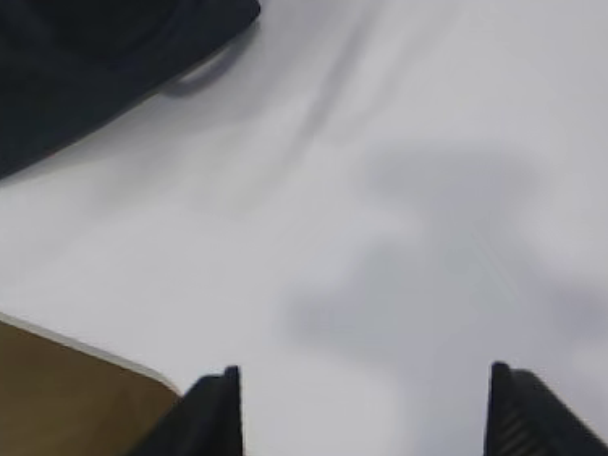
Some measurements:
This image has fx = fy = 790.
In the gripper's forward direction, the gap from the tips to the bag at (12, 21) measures 328mm.
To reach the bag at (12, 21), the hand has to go left.
